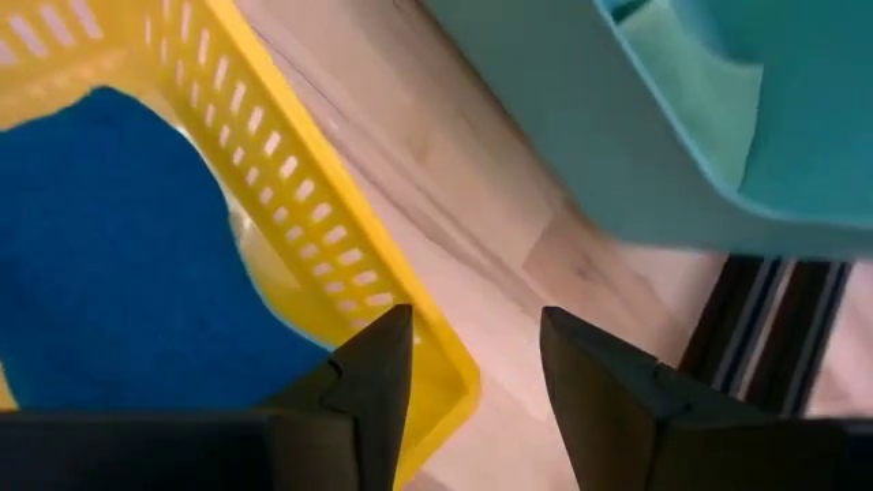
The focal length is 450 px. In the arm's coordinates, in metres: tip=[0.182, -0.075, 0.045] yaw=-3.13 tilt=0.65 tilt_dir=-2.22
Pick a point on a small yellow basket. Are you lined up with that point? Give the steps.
Small yellow basket: at (314, 233)
Where the gripper would land if lowered vertically: (397, 318)
Error right in the picture ≈ -0.035 m
Error up in the picture ≈ 0.024 m
Picture right, in the arm's axes = (cos(yaw), sin(yaw)) = (cos(-3.13), sin(-3.13)) = (-1.000, -0.012)
Picture up, in the arm's axes = (-sin(yaw), cos(yaw)) = (0.012, -1.000)
Move = error right * picture right + error up * picture up = -0.035 * (-1.000, -0.012) + 0.024 * (0.012, -1.000) = (0.035, -0.024) m
Target = tip + move = (0.182, -0.075) + (0.035, -0.024) = (0.217, -0.099) m
Length of the move = sqrt(0.035^2 + (-0.024)^2) = 0.042 m
Lined up (within 0.02 m)? 0.042 >= 0.02, so no
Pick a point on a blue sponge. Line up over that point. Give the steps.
Blue sponge: at (111, 259)
Where the gripper would land if lowered vertically: (397, 318)
Error right in the picture ≈ -0.087 m
Error up in the picture ≈ 0.016 m
Picture right, in the arm's axes = (cos(yaw), sin(yaw)) = (cos(-3.13), sin(-3.13)) = (-1.000, -0.012)
Picture up, in the arm's axes = (-sin(yaw), cos(yaw)) = (0.012, -1.000)
Move = error right * picture right + error up * picture up = -0.087 * (-1.000, -0.012) + 0.016 * (0.012, -1.000) = (0.087, -0.015) m
Target = tip + move = (0.182, -0.075) + (0.087, -0.015) = (0.269, -0.090) m
Length of the move = sqrt(0.087^2 + (-0.015)^2) = 0.088 m
Lined up to begin with (within 0.02 m)? 0.088 >= 0.02, so no
